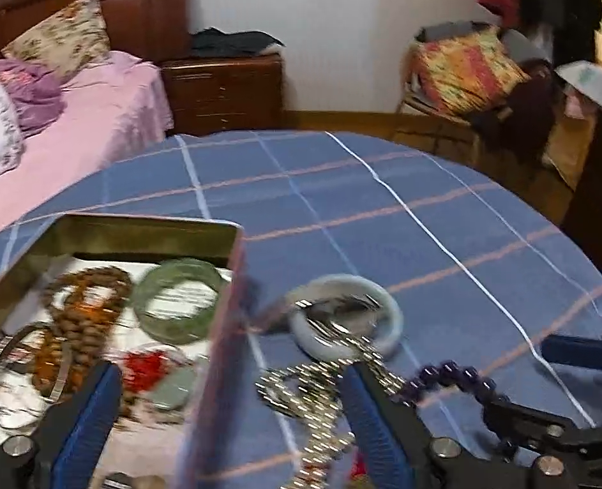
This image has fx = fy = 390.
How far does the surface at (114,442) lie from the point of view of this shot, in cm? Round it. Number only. 17
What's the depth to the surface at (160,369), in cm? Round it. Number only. 20
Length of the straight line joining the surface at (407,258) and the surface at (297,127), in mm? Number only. 1953
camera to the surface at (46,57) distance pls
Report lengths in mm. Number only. 1252
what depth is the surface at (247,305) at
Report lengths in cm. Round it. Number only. 26
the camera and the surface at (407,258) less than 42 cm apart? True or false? True.
